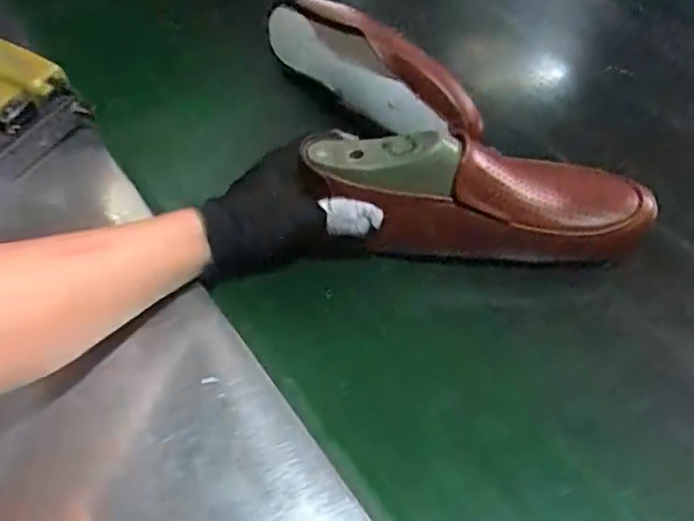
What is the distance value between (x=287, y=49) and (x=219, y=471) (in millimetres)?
436

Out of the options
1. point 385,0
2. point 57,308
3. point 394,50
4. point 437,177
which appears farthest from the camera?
point 385,0

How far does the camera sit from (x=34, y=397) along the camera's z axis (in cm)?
42.4

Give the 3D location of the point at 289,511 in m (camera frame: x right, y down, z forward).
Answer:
(-0.034, 0.148, 0.375)

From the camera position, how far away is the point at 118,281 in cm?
39.5

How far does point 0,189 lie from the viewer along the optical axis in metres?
0.524

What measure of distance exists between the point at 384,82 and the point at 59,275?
32.6 centimetres

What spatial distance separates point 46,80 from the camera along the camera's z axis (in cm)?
57.3

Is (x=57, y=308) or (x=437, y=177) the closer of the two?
(x=57, y=308)

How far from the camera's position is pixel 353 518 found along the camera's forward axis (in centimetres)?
37.1

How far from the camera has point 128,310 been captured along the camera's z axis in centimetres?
41.2

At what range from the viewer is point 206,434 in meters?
0.404

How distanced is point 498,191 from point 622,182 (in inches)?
4.94

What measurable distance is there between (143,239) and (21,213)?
0.177 meters

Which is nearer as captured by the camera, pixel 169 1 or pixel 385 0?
pixel 169 1

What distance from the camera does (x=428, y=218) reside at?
0.494 m

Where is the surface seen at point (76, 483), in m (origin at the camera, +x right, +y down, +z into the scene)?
(-0.166, 0.136, 0.388)

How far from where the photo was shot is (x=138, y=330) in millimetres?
446

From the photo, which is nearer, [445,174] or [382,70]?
[445,174]

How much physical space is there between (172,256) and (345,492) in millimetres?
193

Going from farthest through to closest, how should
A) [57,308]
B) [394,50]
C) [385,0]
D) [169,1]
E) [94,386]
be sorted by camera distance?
[385,0]
[169,1]
[394,50]
[94,386]
[57,308]

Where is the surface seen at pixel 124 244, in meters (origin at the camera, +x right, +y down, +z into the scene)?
(-0.142, -0.010, 0.405)

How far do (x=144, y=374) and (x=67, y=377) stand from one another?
52 mm
